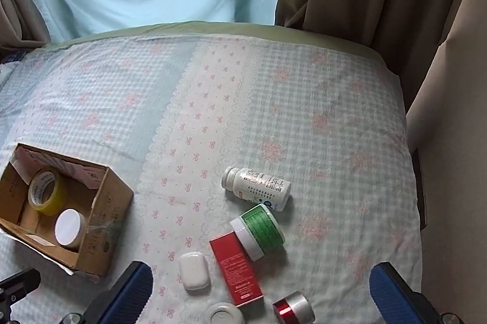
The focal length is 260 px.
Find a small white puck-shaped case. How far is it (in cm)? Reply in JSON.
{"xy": [222, 320], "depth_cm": 31.4}
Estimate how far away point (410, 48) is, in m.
0.571
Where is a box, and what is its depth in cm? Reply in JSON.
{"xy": [90, 189], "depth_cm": 43.5}
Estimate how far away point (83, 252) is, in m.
0.306
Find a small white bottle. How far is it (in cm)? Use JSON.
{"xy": [253, 186], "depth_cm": 39.1}
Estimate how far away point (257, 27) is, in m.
0.636
